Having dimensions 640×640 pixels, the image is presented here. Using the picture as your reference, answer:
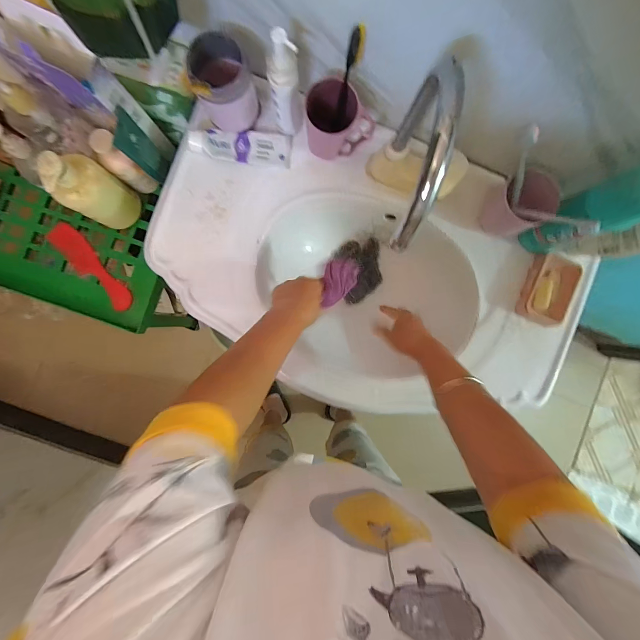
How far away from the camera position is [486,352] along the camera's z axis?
570mm

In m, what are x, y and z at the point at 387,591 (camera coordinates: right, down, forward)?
(0.045, 0.181, 0.210)

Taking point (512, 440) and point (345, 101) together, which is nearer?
point (512, 440)

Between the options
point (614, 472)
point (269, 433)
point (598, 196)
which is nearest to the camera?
point (598, 196)

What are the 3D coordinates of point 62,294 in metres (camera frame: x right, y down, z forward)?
(-0.514, -0.051, 0.626)

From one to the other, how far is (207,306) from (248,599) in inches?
17.07

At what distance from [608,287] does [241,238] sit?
132.0 cm

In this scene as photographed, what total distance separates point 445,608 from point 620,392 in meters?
1.548

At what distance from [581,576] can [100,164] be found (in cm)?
77.4

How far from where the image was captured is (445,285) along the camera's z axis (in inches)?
22.11

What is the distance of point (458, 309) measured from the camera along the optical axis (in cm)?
57.0

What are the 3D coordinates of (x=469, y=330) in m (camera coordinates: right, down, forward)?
(0.273, 0.019, 0.572)

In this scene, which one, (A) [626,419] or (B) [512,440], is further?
(A) [626,419]

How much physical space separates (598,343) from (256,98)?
1554 mm

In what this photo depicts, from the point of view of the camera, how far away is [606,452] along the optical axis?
4.165 feet

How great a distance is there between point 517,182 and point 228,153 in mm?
466

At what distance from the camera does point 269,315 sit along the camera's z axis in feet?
1.404

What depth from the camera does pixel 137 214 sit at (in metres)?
0.620

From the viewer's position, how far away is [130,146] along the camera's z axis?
48.8 centimetres

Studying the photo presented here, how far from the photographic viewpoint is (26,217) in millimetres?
645

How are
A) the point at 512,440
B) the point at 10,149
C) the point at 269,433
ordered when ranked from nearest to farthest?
the point at 512,440 < the point at 10,149 < the point at 269,433

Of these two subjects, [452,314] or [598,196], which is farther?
[452,314]

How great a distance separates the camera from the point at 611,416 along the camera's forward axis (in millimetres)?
1273
